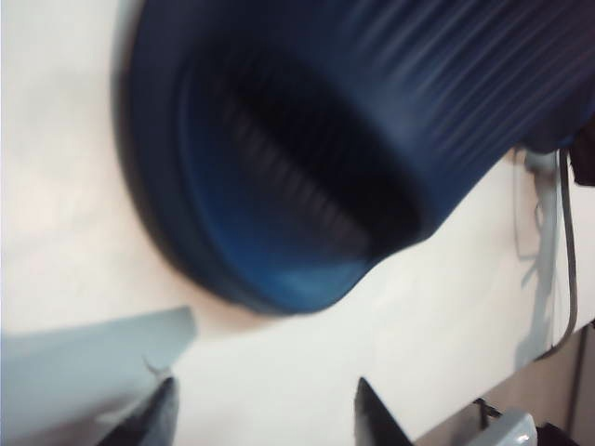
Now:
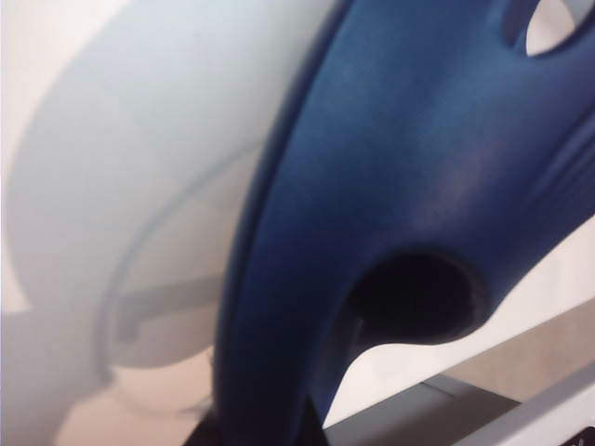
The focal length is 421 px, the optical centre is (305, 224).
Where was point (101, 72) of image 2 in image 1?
out of view
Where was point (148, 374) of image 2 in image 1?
out of view
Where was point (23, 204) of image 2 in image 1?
out of view
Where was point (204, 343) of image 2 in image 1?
out of view
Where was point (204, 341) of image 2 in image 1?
out of view
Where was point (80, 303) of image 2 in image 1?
out of view
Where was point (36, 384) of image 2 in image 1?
out of view
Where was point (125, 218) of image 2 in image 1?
out of view
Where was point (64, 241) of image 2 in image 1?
out of view
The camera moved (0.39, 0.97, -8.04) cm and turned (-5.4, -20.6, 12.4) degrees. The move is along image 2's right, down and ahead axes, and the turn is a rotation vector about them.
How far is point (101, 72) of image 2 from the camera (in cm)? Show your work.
In image 1: out of view, so can't triangulate
Depth by eye ~ 16.3 cm
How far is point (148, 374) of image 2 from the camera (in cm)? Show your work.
In image 1: out of view, so can't triangulate
Depth by eye ~ 17.7 cm
